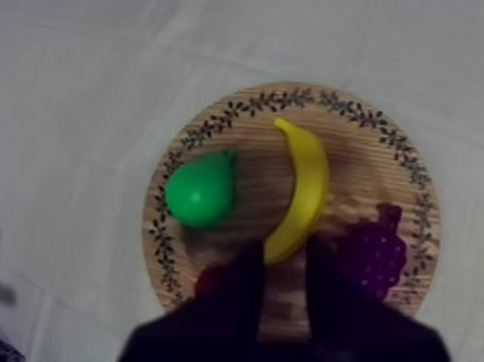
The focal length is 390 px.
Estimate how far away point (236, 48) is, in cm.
41.8
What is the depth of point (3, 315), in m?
0.370
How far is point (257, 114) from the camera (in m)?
0.398
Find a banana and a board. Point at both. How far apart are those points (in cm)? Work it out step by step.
Banana: pixel (303, 189), depth ≈ 35.6 cm
Board: pixel (372, 159), depth ≈ 38.7 cm
Difference across the image ≈ 7.6 cm
Depth difference = 38.7 - 35.6 = 3.1 cm
Total distance = √(difference across the image² + depth difference²) = √(7.6² + 3.1²) = 8.2 cm
